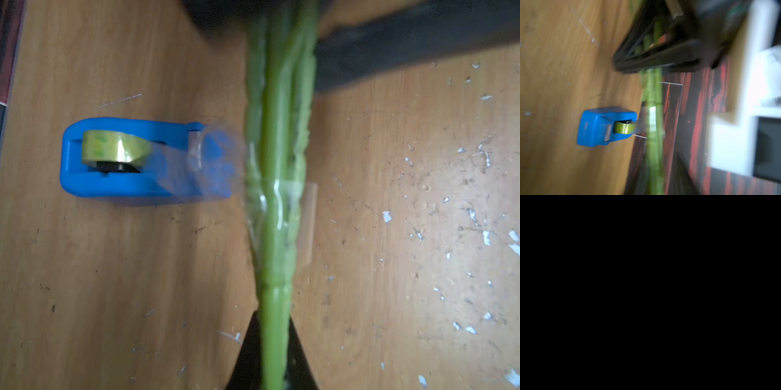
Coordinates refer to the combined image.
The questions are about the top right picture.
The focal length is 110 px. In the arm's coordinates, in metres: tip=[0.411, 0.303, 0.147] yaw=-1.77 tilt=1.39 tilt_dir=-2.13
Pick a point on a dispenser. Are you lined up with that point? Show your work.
Dispenser: pixel (595, 128)
Spot straight below the gripper: (533, 129)
Gap right in the image ≈ 0.033 m
Gap up in the image ≈ -0.052 m
Image right, in the arm's axes = (cos(yaw), sin(yaw)) = (cos(-1.77), sin(-1.77)) = (-0.198, -0.980)
Image up, in the arm's axes = (-sin(yaw), cos(yaw)) = (0.980, -0.198)
Move = gap right × image right + gap up × image up = 0.033 × (-0.198, -0.980) + (-0.052) × (0.980, -0.198) = (-0.057, -0.022) m
New position = tip + move = (0.411, 0.303) + (-0.057, -0.022) = (0.354, 0.281) m
Length of the move = √((-0.057)² + (-0.022)²) = 0.061 m
Lined up (within 0.02 m)? 0.061 ≥ 0.02, so no
